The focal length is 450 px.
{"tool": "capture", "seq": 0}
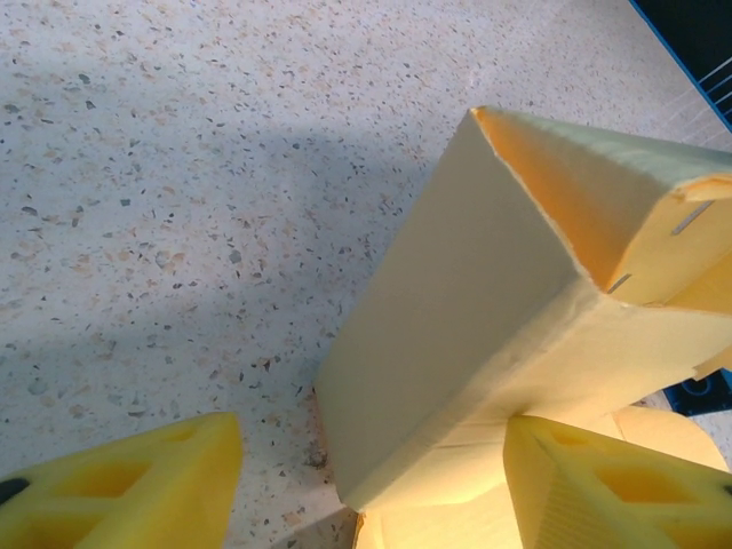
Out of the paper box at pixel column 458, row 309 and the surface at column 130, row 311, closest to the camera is the paper box at pixel column 458, row 309.
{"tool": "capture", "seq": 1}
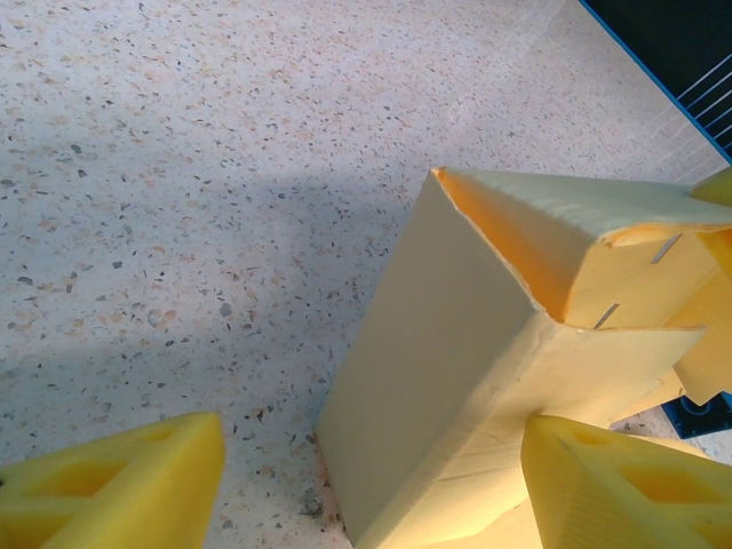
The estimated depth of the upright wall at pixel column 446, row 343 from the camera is 3.6 inches.
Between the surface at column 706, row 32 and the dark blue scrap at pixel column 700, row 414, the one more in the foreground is the dark blue scrap at pixel column 700, row 414.
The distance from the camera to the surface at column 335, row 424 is 5.4 inches.
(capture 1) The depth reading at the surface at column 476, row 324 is 3.3 inches.
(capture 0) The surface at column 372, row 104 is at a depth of 9.0 inches.
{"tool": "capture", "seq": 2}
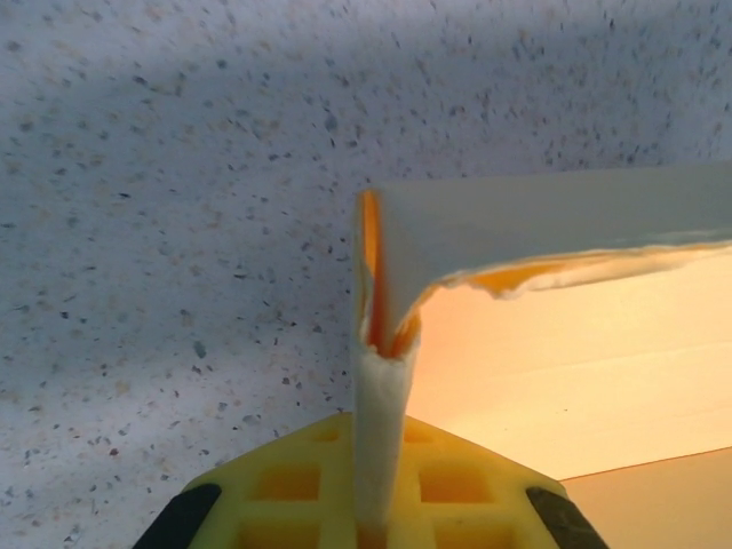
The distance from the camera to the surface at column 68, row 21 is 5.3 inches.
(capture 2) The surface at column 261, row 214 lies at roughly 5.7 inches from the camera.
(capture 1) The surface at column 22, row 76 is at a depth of 6.8 inches.
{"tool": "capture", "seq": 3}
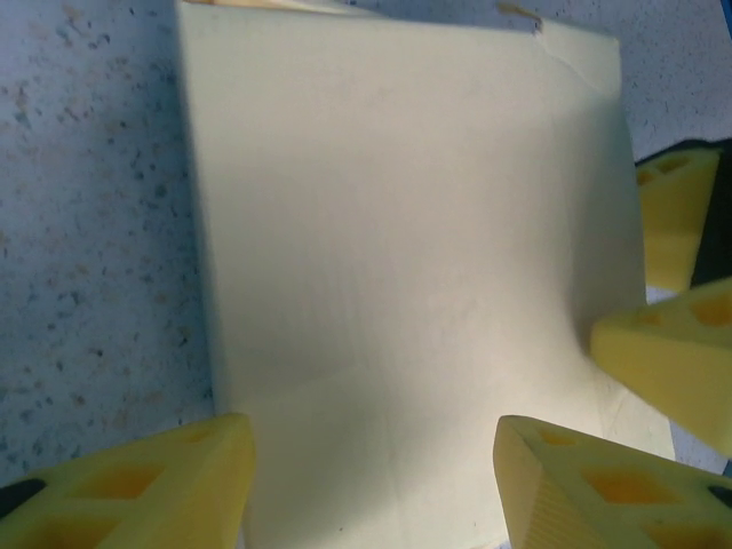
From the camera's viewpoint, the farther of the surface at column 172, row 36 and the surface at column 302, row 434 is the surface at column 172, row 36.
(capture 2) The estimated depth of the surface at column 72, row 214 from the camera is 5.3 inches.
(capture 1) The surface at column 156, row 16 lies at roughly 8.8 inches from the camera.
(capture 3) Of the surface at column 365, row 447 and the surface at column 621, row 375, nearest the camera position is the surface at column 365, row 447.
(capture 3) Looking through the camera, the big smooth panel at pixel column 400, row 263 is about 4.4 inches away.
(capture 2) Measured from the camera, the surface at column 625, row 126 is 6.5 inches away.
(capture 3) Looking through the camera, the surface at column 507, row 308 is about 4.8 inches away.
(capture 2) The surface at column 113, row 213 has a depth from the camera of 5.4 inches.
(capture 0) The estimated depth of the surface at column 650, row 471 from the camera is 2.7 inches.
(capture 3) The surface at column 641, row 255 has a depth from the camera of 5.7 inches.
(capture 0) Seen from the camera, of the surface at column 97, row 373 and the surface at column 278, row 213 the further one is the surface at column 278, row 213.
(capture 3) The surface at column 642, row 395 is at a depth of 4.7 inches.
